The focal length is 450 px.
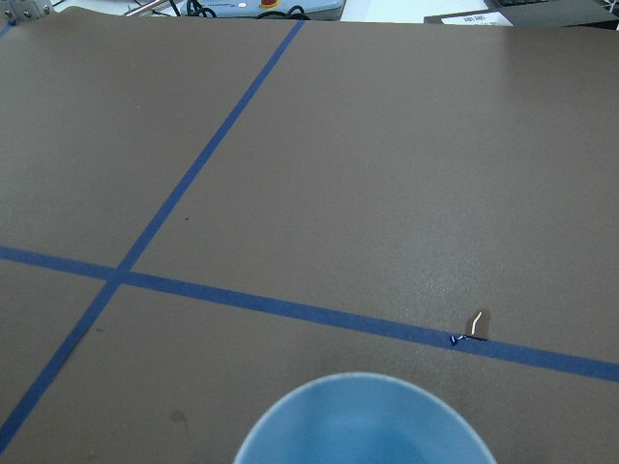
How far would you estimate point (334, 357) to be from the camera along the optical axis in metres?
0.237

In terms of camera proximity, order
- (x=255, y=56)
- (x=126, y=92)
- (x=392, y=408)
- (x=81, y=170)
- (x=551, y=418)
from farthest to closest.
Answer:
(x=255, y=56), (x=126, y=92), (x=81, y=170), (x=551, y=418), (x=392, y=408)

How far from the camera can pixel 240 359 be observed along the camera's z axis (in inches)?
9.49

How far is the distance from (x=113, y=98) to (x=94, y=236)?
199 mm

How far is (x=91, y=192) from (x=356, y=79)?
26.1cm

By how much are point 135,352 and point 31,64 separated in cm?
44.6

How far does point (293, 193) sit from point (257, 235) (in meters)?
0.047

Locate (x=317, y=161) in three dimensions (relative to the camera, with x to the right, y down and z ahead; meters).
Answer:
(0.006, -0.054, 0.352)

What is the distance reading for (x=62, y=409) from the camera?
0.230m

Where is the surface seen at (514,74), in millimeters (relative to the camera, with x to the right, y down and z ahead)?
(191, -146, 417)

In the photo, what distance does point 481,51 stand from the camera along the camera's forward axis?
453 mm

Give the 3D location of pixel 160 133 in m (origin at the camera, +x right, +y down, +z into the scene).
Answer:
(-0.134, -0.087, 0.400)

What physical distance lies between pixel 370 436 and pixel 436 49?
419mm

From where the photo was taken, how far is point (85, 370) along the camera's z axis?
24.5cm

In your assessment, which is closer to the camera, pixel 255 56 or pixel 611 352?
pixel 611 352

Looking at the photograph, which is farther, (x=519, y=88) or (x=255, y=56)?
(x=255, y=56)

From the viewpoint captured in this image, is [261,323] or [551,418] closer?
[551,418]

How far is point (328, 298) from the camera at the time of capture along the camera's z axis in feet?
0.863

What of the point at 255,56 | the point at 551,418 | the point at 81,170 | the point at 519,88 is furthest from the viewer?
the point at 255,56

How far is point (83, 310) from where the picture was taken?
273 millimetres

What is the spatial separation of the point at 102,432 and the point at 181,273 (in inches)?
3.95

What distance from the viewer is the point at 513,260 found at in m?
0.271

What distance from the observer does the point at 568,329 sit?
237 millimetres
